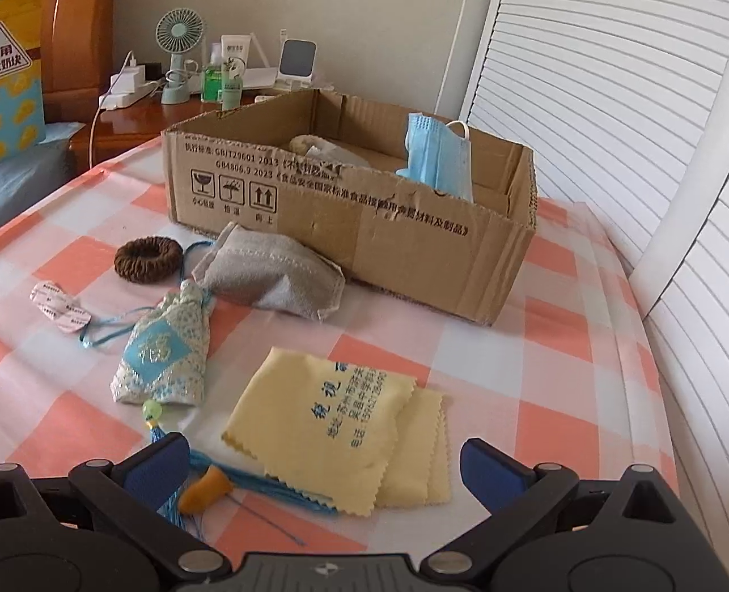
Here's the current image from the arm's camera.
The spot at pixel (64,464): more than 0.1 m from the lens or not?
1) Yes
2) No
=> 1)
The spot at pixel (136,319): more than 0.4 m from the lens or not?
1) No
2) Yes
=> 1)
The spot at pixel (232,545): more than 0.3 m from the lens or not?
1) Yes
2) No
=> 2)
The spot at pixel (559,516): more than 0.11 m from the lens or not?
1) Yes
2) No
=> 2)
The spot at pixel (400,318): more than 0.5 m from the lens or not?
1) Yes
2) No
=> 2)
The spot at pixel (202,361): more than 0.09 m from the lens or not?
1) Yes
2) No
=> 1)
